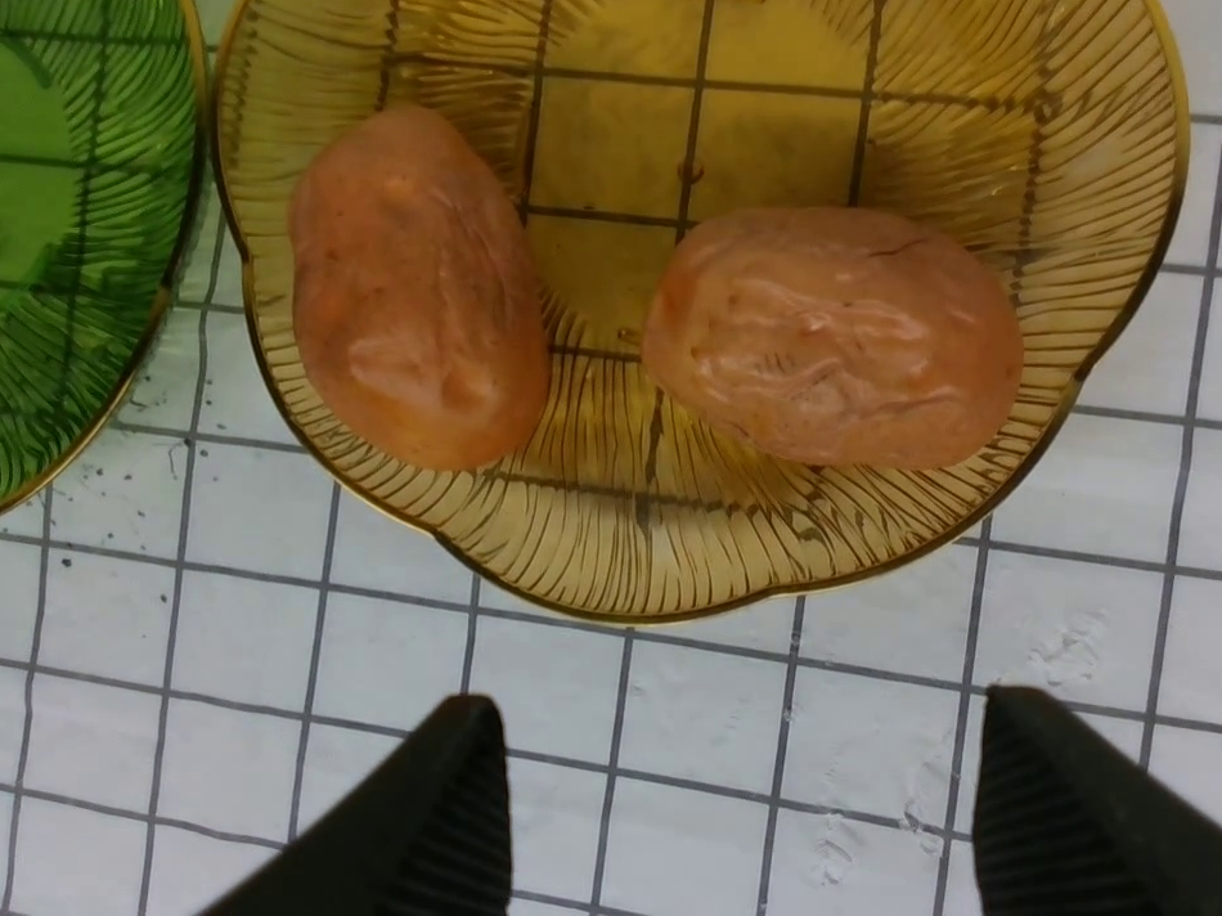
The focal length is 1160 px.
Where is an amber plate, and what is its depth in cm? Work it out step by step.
Location: (974, 109)
Edges: (247, 306), (1136, 306)
Span in pixels = 1136 - 247 = 889 px
True span ~ 23.1 cm
Distance = focal length * true span / span in pixels = 1160 * 23.1 / 889 = 30.1 cm
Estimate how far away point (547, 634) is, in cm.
34.4
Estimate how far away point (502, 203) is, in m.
0.30
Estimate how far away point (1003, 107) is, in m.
0.32
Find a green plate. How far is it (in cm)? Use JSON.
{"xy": [25, 88], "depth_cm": 37.3}
